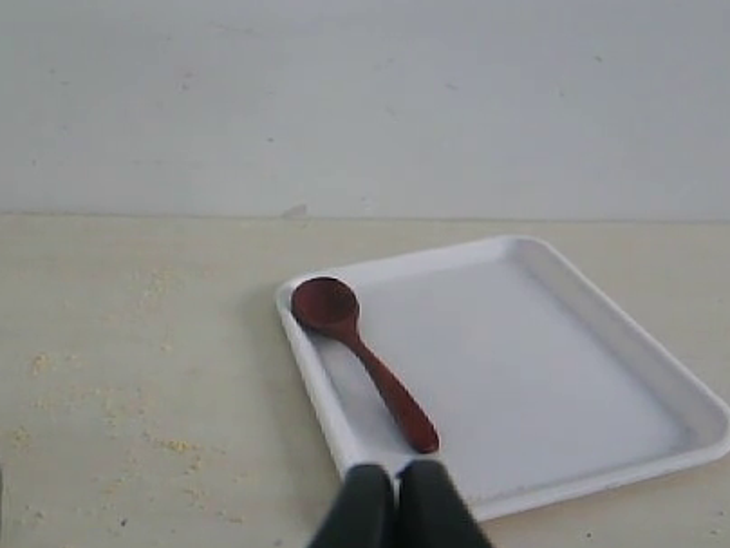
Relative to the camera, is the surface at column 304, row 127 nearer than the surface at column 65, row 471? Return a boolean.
false

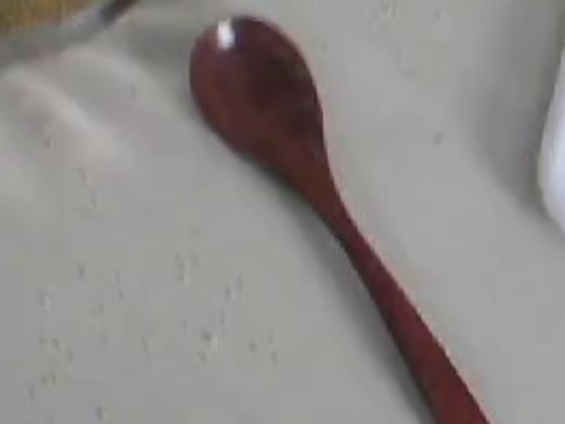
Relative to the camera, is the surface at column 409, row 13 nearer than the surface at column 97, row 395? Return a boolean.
false

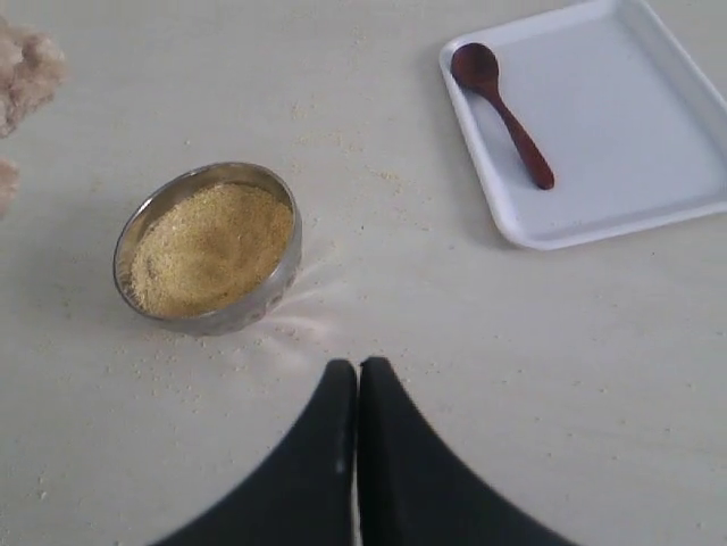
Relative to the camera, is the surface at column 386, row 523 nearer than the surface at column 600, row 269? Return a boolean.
true

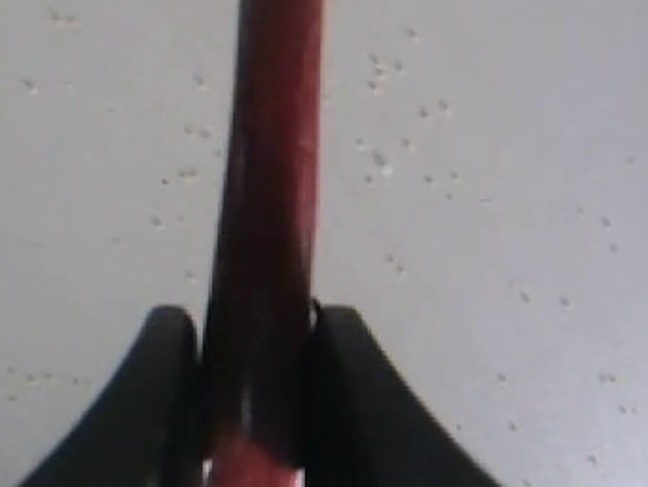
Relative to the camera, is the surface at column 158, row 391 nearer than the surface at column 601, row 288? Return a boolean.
true

